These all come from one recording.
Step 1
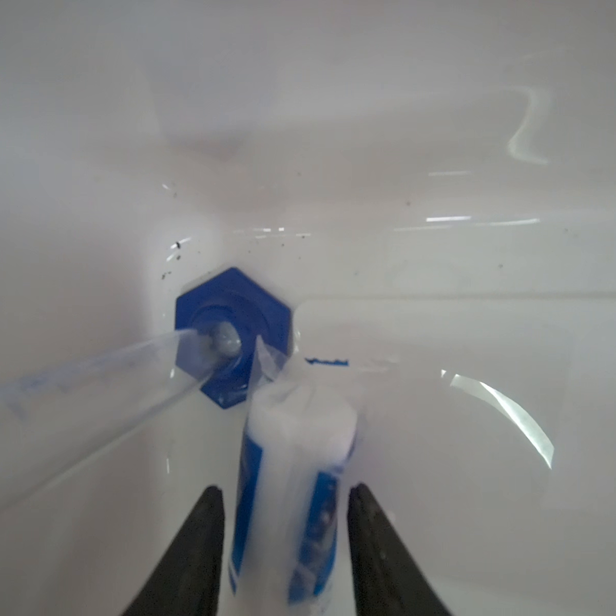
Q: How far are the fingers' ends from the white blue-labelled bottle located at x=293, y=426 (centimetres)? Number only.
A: 2.5
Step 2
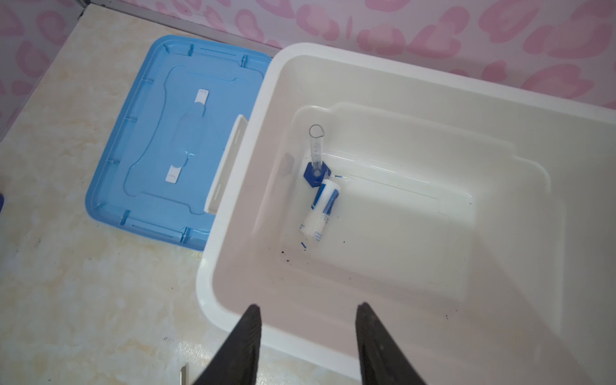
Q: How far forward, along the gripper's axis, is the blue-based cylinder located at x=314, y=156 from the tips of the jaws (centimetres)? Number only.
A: 23.1
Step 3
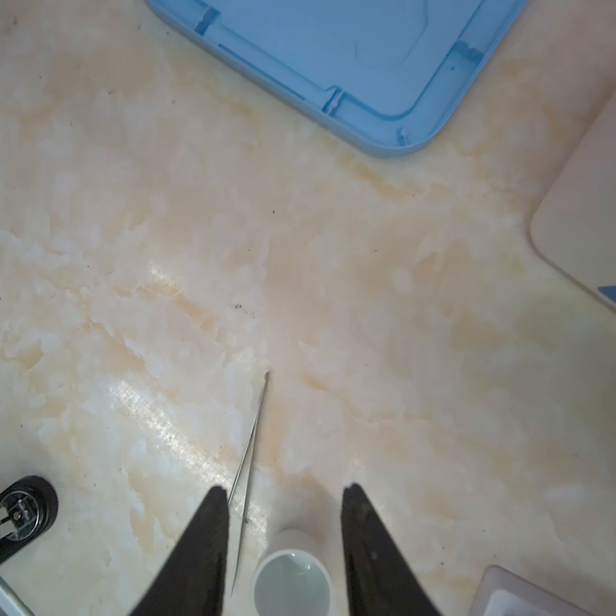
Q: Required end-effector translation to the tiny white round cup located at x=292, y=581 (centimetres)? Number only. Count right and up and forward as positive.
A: +0.8, -14.7, +5.7
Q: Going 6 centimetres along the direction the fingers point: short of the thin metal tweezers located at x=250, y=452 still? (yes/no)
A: yes
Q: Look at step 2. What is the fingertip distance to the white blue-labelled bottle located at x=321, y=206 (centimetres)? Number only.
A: 21.8
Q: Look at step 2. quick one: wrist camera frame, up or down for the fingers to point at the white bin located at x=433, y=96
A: up
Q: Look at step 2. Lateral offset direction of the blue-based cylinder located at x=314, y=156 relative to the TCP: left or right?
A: right
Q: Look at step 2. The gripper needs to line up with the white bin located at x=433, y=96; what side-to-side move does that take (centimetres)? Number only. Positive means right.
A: +12.2
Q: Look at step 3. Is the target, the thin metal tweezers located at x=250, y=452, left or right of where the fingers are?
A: left
